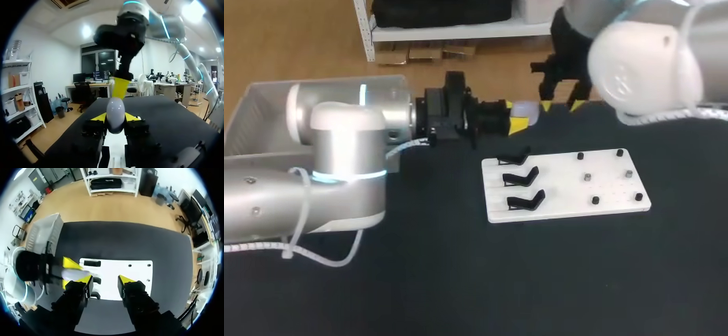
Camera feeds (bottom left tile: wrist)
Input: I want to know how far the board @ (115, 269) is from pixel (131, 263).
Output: Approx. 7 centimeters.
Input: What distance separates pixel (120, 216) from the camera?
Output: Approx. 123 centimeters.
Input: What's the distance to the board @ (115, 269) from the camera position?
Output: Approx. 27 centimeters.
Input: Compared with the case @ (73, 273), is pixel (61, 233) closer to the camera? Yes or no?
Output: No.
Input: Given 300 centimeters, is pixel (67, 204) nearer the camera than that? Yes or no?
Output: Yes.
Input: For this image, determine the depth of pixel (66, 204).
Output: Approx. 151 centimeters.
